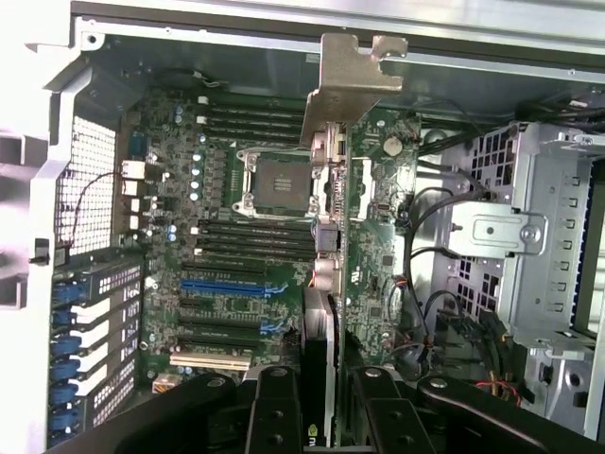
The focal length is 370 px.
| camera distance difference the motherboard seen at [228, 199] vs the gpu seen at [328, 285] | 255 mm |
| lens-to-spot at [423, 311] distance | 422 mm |
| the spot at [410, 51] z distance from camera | 246 mm |
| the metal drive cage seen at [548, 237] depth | 327 mm |
